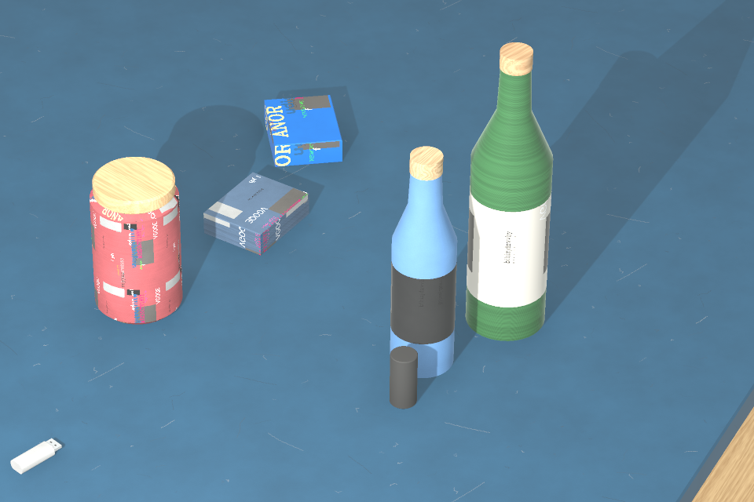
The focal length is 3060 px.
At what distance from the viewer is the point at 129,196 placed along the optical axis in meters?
2.839

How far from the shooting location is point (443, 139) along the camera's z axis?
3181 millimetres

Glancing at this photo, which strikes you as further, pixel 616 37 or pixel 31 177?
pixel 616 37

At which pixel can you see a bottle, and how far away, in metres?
(509, 210), 2.814 metres

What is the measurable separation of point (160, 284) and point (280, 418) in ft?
0.621

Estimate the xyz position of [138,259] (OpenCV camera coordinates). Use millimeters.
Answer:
(-223, 8, 2866)

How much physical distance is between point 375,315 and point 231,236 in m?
0.183

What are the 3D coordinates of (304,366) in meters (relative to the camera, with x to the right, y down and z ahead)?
(-0.068, 0.109, 2.868)

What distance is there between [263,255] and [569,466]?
42.8 centimetres

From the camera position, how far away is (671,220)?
120.70 inches

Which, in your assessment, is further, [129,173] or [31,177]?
[31,177]

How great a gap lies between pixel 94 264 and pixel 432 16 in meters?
0.638

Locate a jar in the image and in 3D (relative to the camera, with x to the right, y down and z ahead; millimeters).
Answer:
[136,240], at (-224, -10, 2853)

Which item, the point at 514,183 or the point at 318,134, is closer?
the point at 514,183

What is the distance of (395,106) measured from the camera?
127.17 inches

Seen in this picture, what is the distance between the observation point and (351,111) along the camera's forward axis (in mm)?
3221

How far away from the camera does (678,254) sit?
3.019 metres

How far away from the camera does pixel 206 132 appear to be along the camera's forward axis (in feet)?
10.455

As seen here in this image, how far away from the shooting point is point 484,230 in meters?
2.839
